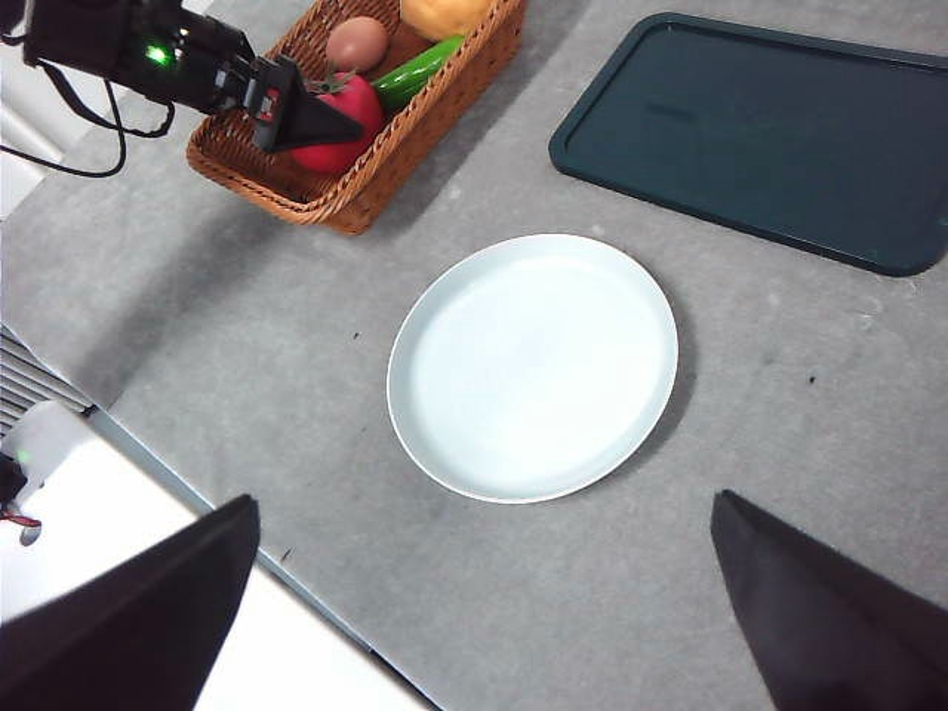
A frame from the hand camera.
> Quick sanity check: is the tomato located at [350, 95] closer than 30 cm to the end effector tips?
no
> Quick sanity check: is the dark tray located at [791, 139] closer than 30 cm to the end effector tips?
no
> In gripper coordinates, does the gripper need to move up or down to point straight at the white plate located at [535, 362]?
down
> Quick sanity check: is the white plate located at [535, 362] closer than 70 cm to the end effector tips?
yes
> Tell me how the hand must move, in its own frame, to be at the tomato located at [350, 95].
10.1 cm left, 7.1 cm up, 43.2 cm forward
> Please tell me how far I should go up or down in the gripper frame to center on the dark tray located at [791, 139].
4.3 cm up
